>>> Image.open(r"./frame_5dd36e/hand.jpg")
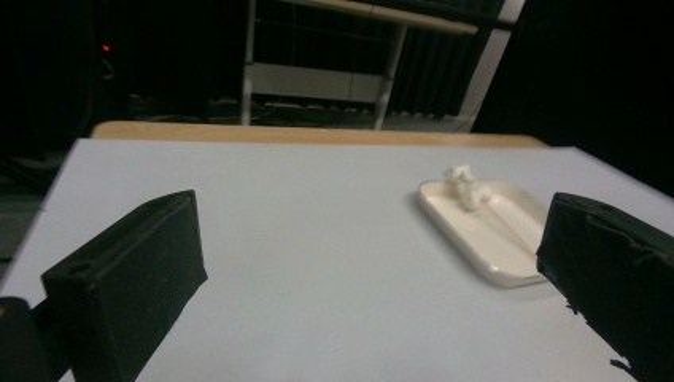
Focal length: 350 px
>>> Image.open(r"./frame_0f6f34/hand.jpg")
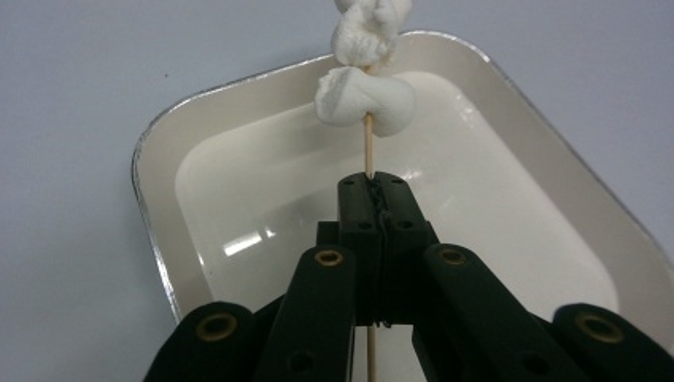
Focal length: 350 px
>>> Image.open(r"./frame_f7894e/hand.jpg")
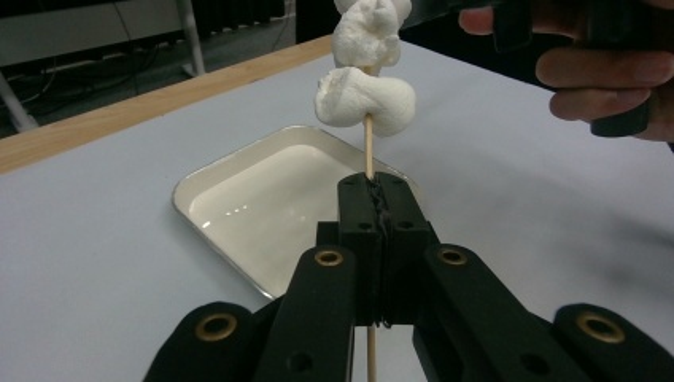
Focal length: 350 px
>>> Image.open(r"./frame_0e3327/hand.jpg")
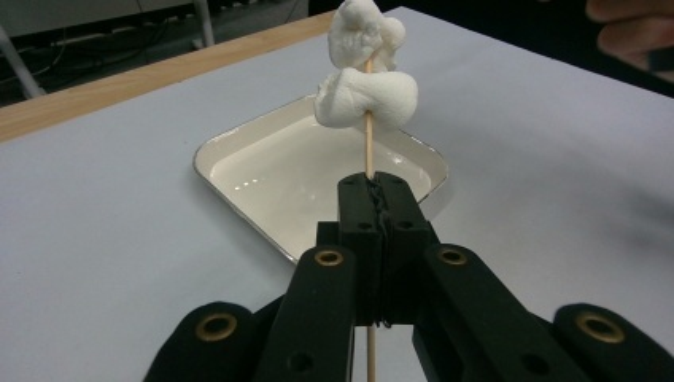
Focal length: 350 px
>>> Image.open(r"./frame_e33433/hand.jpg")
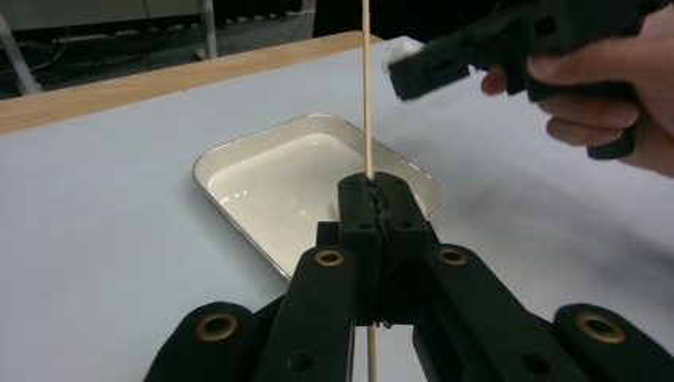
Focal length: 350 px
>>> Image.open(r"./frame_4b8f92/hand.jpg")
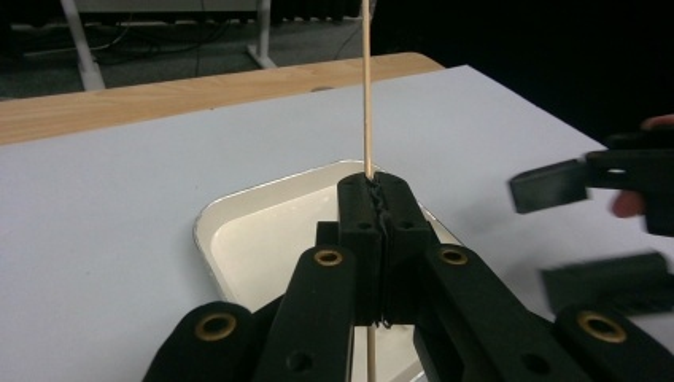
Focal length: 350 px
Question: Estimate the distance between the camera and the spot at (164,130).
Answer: approximately 0.293 m

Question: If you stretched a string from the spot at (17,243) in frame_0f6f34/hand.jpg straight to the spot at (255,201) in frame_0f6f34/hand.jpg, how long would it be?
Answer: approximately 0.083 m

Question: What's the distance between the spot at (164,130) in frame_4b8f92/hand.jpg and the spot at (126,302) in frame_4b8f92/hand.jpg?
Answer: approximately 0.160 m

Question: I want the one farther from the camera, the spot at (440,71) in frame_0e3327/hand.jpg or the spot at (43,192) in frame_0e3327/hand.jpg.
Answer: the spot at (440,71) in frame_0e3327/hand.jpg

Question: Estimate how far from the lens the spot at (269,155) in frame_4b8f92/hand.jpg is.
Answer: approximately 0.294 m

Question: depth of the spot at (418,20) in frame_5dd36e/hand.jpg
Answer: approximately 1.655 m

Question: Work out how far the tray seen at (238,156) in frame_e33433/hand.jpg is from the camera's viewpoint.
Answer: approximately 0.286 m

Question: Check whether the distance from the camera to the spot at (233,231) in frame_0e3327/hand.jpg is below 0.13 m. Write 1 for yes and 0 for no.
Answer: 0

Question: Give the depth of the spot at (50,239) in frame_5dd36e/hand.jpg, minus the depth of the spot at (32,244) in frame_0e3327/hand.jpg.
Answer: 0.036 m

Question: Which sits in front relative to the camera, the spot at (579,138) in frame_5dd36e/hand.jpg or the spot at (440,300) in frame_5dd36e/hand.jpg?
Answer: the spot at (440,300) in frame_5dd36e/hand.jpg

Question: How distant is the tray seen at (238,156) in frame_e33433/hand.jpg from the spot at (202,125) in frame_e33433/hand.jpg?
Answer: approximately 0.069 m

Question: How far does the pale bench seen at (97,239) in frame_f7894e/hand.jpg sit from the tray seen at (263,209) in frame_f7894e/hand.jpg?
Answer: approximately 0.118 m

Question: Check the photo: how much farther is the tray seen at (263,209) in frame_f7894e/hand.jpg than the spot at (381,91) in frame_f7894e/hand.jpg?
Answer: approximately 0.183 m

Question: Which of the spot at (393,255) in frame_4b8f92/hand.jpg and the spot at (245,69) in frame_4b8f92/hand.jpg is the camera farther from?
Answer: the spot at (245,69) in frame_4b8f92/hand.jpg

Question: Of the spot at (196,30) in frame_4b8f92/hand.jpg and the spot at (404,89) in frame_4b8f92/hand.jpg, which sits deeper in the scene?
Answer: the spot at (196,30) in frame_4b8f92/hand.jpg

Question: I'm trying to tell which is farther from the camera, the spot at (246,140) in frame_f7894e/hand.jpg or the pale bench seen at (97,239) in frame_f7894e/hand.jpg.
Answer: the spot at (246,140) in frame_f7894e/hand.jpg

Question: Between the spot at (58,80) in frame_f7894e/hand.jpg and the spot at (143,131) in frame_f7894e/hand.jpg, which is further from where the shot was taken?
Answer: the spot at (58,80) in frame_f7894e/hand.jpg

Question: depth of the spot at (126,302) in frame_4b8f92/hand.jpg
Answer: approximately 0.185 m

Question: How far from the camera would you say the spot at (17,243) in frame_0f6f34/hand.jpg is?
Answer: approximately 0.120 m

